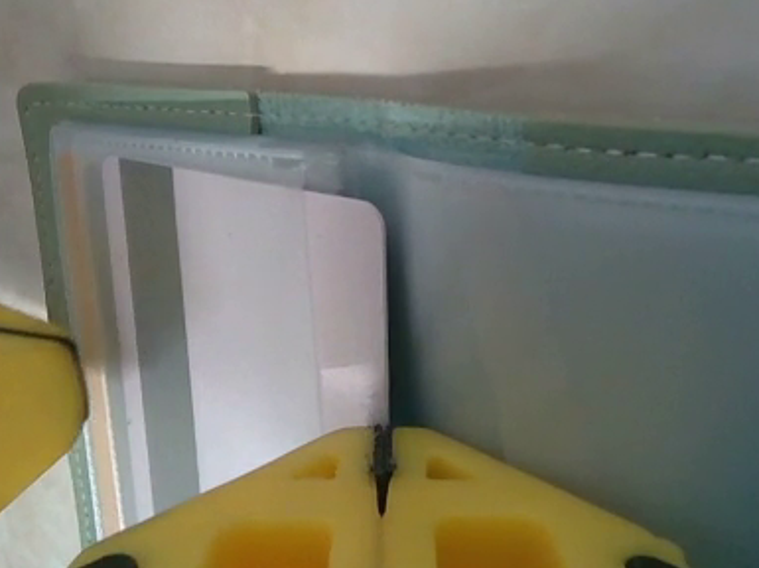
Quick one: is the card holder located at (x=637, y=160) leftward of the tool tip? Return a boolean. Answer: False
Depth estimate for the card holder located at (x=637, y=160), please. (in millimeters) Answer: About 73mm
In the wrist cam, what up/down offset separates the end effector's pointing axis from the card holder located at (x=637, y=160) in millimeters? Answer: 42mm up
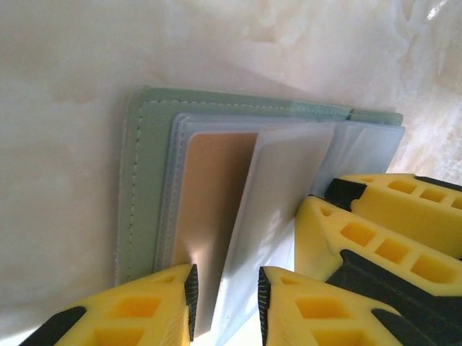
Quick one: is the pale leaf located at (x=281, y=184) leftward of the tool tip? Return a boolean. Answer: False
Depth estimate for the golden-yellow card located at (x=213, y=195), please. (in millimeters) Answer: About 89mm
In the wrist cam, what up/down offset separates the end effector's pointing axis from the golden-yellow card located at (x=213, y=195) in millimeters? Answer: 27mm up
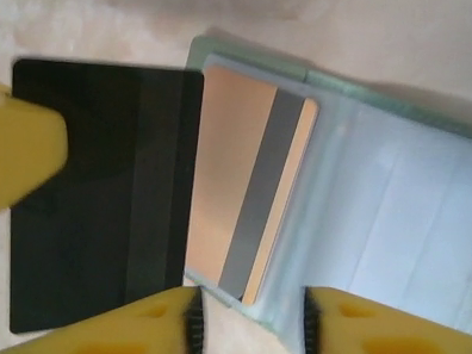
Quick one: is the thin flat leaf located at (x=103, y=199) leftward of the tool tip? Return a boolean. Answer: True
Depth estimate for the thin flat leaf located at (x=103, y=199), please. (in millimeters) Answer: About 139mm
